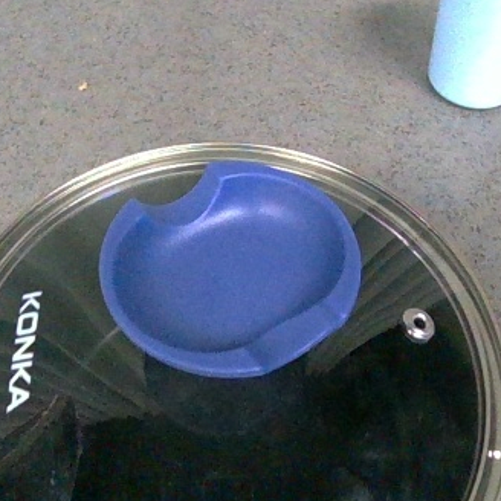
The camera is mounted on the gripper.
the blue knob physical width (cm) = 6.1
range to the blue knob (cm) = 14.8
